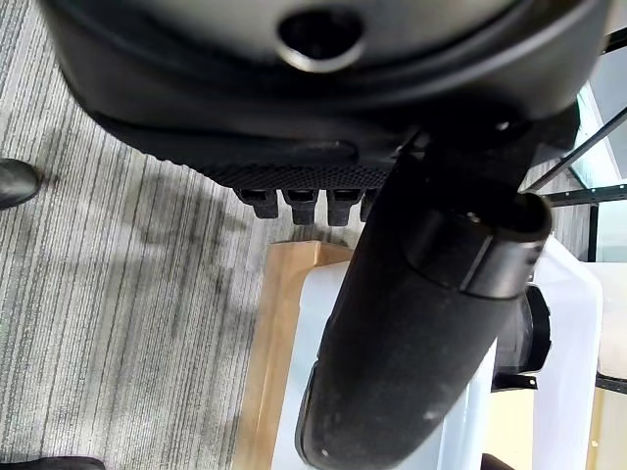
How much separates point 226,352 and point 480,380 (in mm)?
457

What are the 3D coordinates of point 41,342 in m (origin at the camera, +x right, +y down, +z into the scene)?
(-0.396, 0.132, 0.408)

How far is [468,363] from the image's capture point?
0.230 feet

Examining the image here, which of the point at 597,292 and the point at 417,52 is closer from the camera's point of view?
the point at 417,52

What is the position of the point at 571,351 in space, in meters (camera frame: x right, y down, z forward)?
(0.391, 0.167, 0.475)

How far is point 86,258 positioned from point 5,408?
22.0cm

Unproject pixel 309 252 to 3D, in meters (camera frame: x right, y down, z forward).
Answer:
(-0.031, 0.009, 0.504)

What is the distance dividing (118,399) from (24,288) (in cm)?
20.7

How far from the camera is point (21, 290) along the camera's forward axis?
15.59 inches

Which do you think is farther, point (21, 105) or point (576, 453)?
point (576, 453)

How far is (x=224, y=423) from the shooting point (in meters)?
0.55

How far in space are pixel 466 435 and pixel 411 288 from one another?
0.733ft

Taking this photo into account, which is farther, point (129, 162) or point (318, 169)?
point (129, 162)

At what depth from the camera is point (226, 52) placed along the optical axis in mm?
46

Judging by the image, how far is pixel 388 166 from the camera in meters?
0.07

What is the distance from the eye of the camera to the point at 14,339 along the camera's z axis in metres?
0.39

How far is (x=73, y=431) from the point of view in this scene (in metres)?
0.43

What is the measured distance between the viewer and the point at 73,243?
42.9 cm

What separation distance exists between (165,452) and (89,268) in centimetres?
32.5

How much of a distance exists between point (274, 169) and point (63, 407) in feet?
1.82

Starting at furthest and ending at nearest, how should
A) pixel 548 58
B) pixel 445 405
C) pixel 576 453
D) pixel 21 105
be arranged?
pixel 576 453 > pixel 21 105 > pixel 445 405 > pixel 548 58

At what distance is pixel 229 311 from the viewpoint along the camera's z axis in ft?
1.82

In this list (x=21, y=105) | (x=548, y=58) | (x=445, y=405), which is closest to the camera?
(x=548, y=58)
